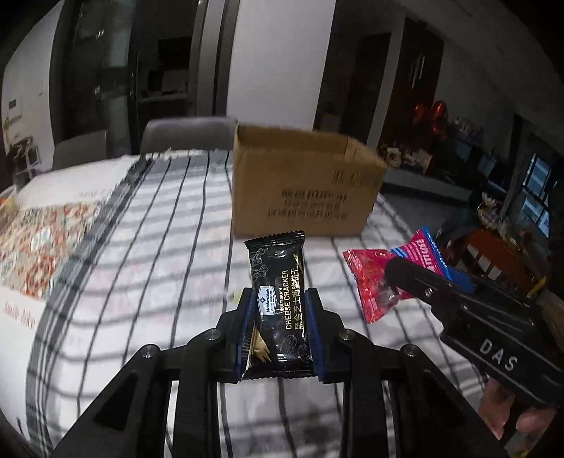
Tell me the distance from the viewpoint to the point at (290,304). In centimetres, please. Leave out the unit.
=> 11.7
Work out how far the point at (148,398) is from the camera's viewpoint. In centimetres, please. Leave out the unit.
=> 4.4
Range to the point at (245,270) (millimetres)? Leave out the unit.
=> 302
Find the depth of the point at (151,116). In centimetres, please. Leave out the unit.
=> 251.6
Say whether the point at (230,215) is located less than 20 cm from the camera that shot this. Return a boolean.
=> false
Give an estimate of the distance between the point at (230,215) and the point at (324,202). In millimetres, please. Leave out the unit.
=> 176
